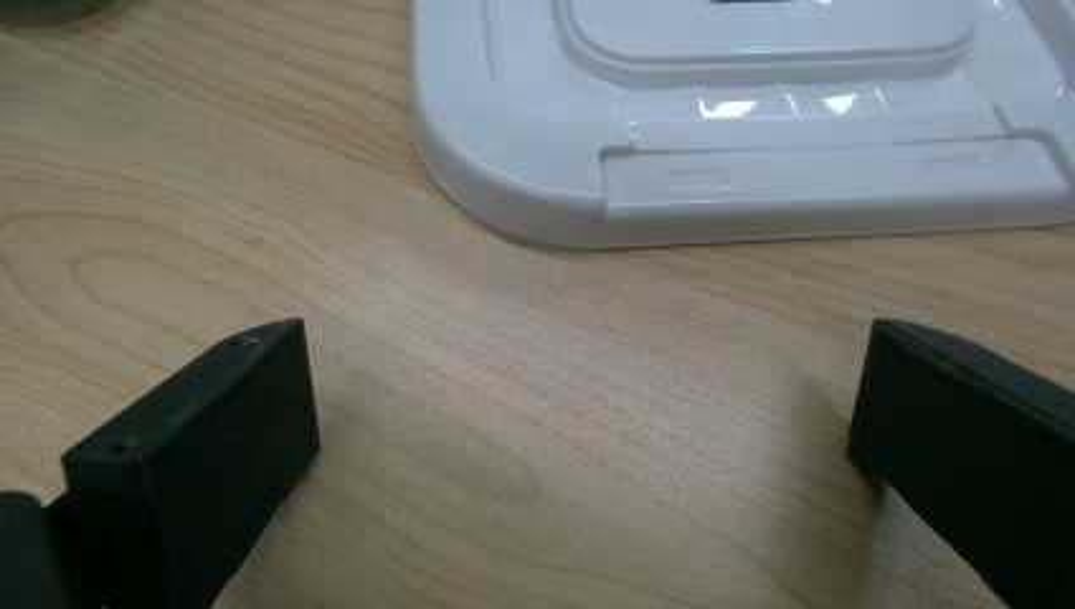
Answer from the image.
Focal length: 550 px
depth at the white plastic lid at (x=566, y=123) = 11.2 centimeters
